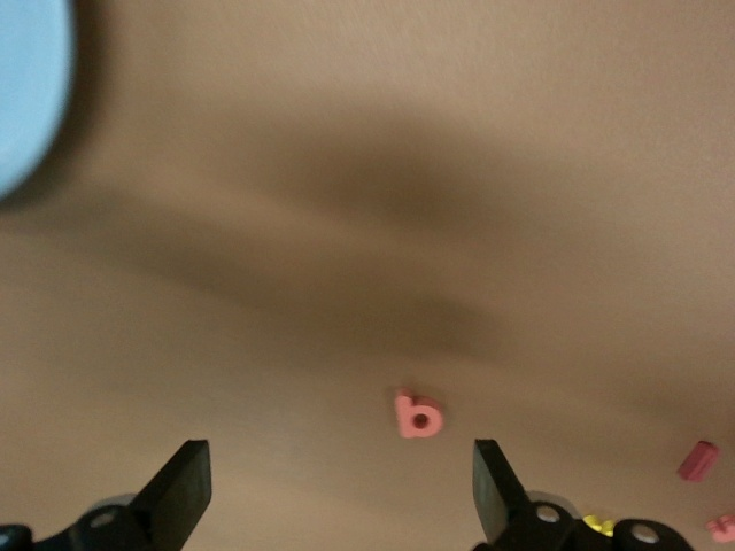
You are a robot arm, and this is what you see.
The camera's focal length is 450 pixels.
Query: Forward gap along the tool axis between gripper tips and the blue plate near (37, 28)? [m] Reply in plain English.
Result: To be level with the blue plate near (37, 28), the gripper must still advance 0.026 meters.
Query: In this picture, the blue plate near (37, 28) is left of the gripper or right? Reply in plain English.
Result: Relative to the gripper, the blue plate near (37, 28) is on the left.
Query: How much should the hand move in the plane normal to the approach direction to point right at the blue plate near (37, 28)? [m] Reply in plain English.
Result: To line the gripper up with the blue plate near (37, 28) in its own frame, it should move 0.122 meters to the left and 0.161 meters up.
